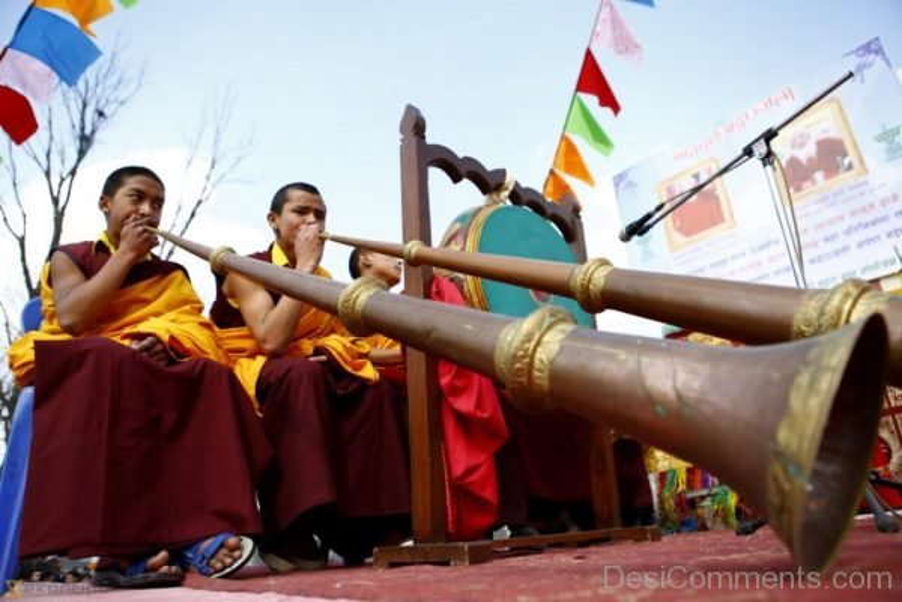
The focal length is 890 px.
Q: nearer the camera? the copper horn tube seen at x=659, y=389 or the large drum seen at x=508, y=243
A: the copper horn tube
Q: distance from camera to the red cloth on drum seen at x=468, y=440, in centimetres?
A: 258 cm
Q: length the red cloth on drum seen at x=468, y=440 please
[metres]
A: 0.73 m
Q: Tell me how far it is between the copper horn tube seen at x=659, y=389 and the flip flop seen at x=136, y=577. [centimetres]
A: 147 cm
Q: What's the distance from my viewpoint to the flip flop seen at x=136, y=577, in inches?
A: 85 in
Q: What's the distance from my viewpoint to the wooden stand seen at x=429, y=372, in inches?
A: 100 in
